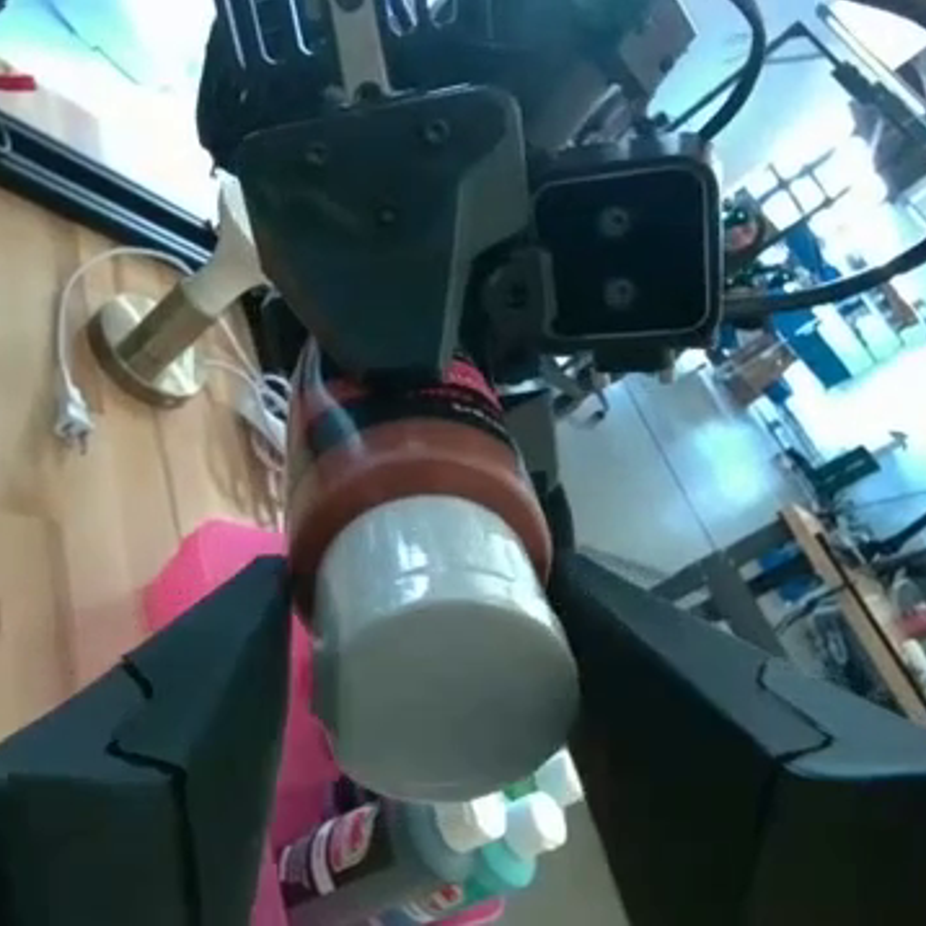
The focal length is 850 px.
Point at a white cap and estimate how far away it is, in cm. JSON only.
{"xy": [466, 823], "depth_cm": 38.8}
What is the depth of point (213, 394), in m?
0.710
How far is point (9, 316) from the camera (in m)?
0.585
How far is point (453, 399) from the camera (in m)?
0.120
